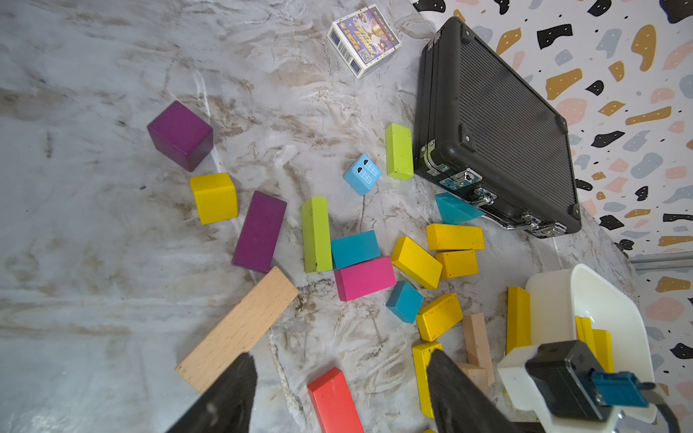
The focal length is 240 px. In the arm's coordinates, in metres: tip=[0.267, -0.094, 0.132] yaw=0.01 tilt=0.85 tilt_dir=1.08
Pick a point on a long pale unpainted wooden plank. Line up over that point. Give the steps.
Long pale unpainted wooden plank: pixel (240, 330)
Going straight down, the gripper lands at: (270, 326)
Offset right in the image ≈ -0.025 m
Offset up in the image ≈ 0.000 m
Image right, in the arm's axes = (cos(yaw), sin(yaw)) = (cos(0.01), sin(0.01)) = (1.000, 0.010)
Image up, in the arm's axes = (-sin(yaw), cos(yaw)) = (-0.010, 1.000)
Move = offset right × image right + offset up × image up = -0.025 × (1.000, 0.010) + 0.000 × (-0.010, 1.000) = (-0.025, 0.000) m
New position = tip + move = (0.267, -0.094) + (-0.025, 0.000) = (0.242, -0.094) m
Distance to move = √((-0.025)² + 0.000²) = 0.025 m
Lined up before moving (within 0.02 m)? 0.025 ≥ 0.02, so no
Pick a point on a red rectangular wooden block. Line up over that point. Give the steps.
Red rectangular wooden block: pixel (334, 401)
Going straight down, the gripper lands at: (270, 326)
Offset right in the image ≈ 0.050 m
Offset up in the image ≈ -0.055 m
Image right, in the arm's axes = (cos(yaw), sin(yaw)) = (cos(0.01), sin(0.01)) = (1.000, 0.010)
Image up, in the arm's axes = (-sin(yaw), cos(yaw)) = (-0.010, 1.000)
Move = offset right × image right + offset up × image up = 0.050 × (1.000, 0.010) + (-0.055) × (-0.010, 1.000) = (0.051, -0.054) m
New position = tip + move = (0.267, -0.094) + (0.051, -0.054) = (0.318, -0.148) m
Distance to move = √(0.051² + (-0.054)²) = 0.074 m
Lined up before moving (within 0.02 m)? 0.074 ≥ 0.02, so no
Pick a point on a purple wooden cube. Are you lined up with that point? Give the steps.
Purple wooden cube: pixel (180, 134)
Going straight down, the gripper lands at: (270, 326)
Offset right in the image ≈ -0.078 m
Offset up in the image ≈ 0.126 m
Image right, in the arm's axes = (cos(yaw), sin(yaw)) = (cos(0.01), sin(0.01)) = (1.000, 0.010)
Image up, in the arm's axes = (-sin(yaw), cos(yaw)) = (-0.010, 1.000)
Move = offset right × image right + offset up × image up = -0.078 × (1.000, 0.010) + 0.126 × (-0.010, 1.000) = (-0.079, 0.125) m
New position = tip + move = (0.267, -0.094) + (-0.079, 0.125) = (0.188, 0.031) m
Distance to move = √((-0.079)² + 0.125²) = 0.148 m
Lined up (within 0.02 m)? 0.148 ≥ 0.02, so no
